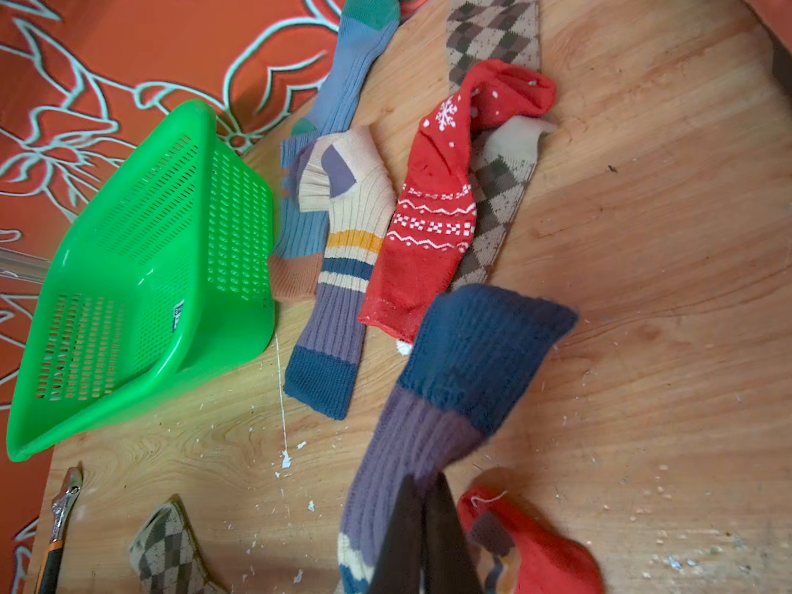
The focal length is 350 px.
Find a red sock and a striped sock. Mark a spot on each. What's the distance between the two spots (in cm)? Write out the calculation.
Red sock: at (503, 90), depth ≈ 22.5 cm
Striped sock: at (344, 177), depth ≈ 31.3 cm
Offset in the image plane ≈ 12.6 cm
Depth offset = 31.3 − 22.5 = 8.8 cm
Distance = √(offset in the image plane² + depth offset²) = √(12.6² + 8.8²) = 15.4 cm
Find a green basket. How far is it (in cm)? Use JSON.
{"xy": [154, 313], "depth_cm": 48.9}
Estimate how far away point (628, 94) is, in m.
0.218
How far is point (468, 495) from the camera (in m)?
0.203
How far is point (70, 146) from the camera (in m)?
0.474
